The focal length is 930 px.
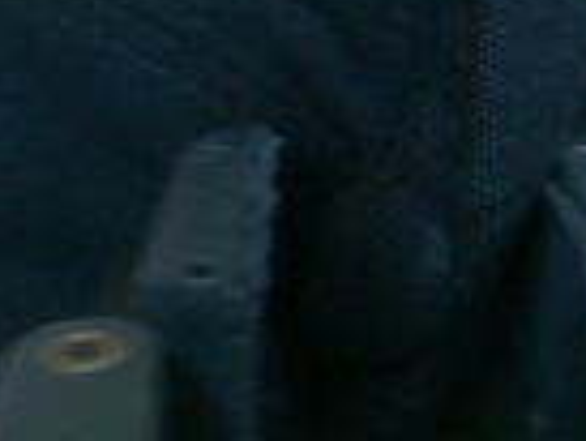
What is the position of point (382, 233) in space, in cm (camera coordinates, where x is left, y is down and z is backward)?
(-0.8, 0.1, -8.7)

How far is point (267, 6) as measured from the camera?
9.6 cm

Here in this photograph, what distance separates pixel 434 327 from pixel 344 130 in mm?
21

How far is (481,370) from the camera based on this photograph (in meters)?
0.09

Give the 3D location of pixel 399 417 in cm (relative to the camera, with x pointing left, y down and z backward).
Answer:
(-1.1, 1.9, -9.4)

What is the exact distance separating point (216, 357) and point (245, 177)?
0.066 feet

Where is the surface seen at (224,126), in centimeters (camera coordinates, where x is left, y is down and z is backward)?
(0.7, -1.0, -9.9)

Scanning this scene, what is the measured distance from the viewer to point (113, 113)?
0.11 m

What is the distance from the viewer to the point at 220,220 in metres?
0.08

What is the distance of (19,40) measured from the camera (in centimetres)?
10.9

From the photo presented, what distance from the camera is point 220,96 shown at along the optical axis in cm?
9.9

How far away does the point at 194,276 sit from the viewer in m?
0.08

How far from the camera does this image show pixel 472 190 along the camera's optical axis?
86mm

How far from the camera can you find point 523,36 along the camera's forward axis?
86mm
